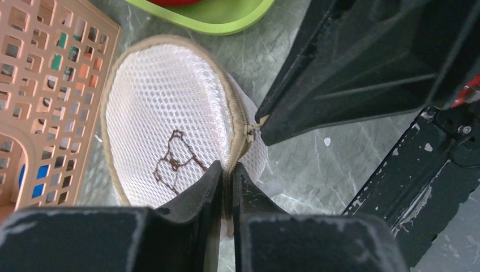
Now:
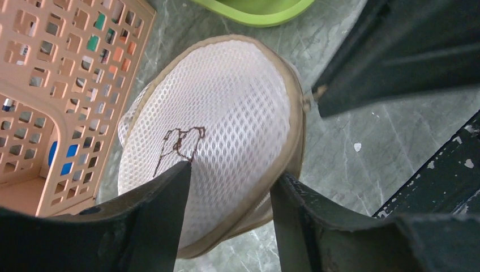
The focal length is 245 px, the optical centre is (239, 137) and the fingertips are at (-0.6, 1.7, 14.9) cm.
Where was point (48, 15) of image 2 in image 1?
[4, 37]
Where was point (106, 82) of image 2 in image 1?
[73, 99]
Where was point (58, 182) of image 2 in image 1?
[29, 205]
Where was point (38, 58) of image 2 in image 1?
[0, 81]
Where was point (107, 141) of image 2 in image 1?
[80, 159]
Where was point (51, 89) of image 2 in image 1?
[15, 111]
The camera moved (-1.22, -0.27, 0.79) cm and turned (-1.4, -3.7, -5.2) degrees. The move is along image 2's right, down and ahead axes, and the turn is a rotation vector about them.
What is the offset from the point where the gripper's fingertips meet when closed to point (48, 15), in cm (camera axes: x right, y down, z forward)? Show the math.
Match in image 1: (4, 37)
Lens distortion: small
With the camera's turn undone = (4, 37) rotated by (1.4, 3.7, 5.2) degrees = (40, 16)
Parallax in x = 40 - 48 = -8 px, too small to triangulate
Depth ≈ 17.3 cm
Right of the camera ≈ -13.7 cm
Down from the camera ≈ -8.8 cm
From the fingertips = (right, down, depth) - fingertips = (-13.7, -8.8, 17.3) - (-0.6, 1.7, 14.9) = (-13.1, -10.5, 2.4) cm
Would closing now pinch that exact spot? no
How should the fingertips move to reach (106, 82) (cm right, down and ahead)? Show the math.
Match in image 1: (73, 99)
Lens distortion: small
With the camera's turn undone = (73, 99) rotated by (1.4, 3.7, 5.2) degrees = (99, 81)
Parallax in x = 99 - 106 = -7 px, too small to triangulate
Depth ≈ 26.2 cm
Right of the camera ≈ -14.4 cm
Down from the camera ≈ -5.9 cm
From the fingertips = (right, down, depth) - fingertips = (-14.4, -5.9, 26.2) - (-0.6, 1.7, 14.9) = (-13.8, -7.6, 11.3) cm
Would closing now pinch that exact spot? no
